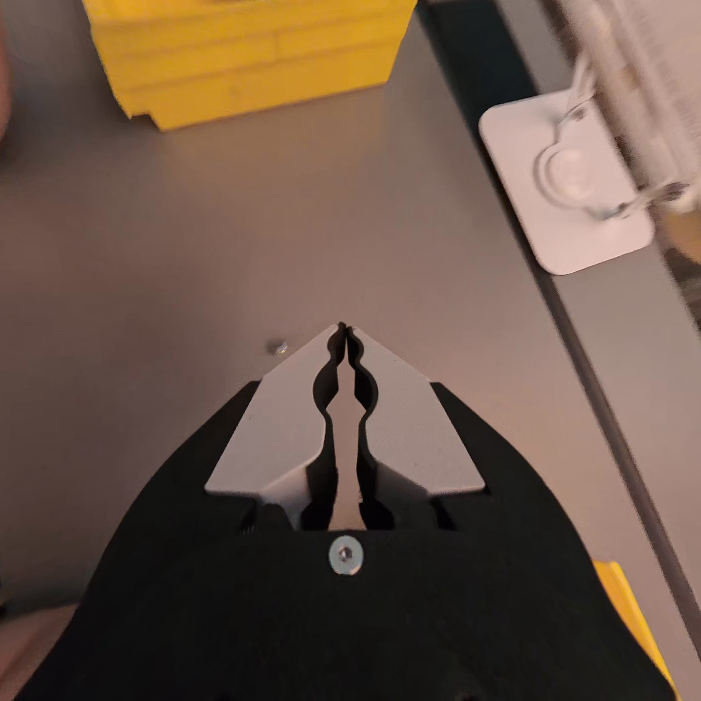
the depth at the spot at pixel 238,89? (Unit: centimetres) Roughly 29.5 centimeters.
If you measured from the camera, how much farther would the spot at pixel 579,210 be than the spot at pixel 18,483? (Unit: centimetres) Roughly 10.5 centimeters.
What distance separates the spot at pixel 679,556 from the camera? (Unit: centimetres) Roughly 31.8 centimeters.
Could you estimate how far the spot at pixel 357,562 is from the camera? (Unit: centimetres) Roughly 5.0 centimeters.
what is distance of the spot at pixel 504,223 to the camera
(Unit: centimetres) Roughly 34.9 centimeters.
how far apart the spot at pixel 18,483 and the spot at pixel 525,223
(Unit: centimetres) Roughly 56.7 centimeters.
